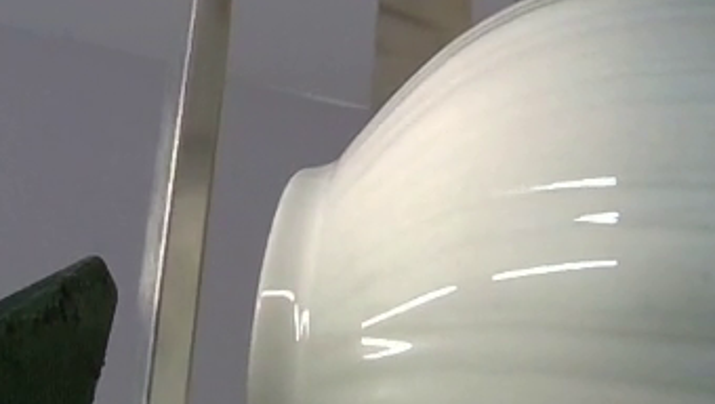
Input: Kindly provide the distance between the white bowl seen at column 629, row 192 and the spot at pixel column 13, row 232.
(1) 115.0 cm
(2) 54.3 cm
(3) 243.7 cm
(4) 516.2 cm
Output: 2
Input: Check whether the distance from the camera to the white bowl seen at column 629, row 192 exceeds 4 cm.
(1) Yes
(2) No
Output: 1
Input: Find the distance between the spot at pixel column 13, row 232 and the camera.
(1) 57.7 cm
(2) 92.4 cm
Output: 1
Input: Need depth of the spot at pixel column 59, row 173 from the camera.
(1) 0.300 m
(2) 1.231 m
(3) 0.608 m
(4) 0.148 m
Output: 3
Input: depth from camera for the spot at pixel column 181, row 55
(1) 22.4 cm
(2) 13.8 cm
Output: 1
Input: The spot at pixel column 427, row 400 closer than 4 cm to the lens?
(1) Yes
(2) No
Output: 2
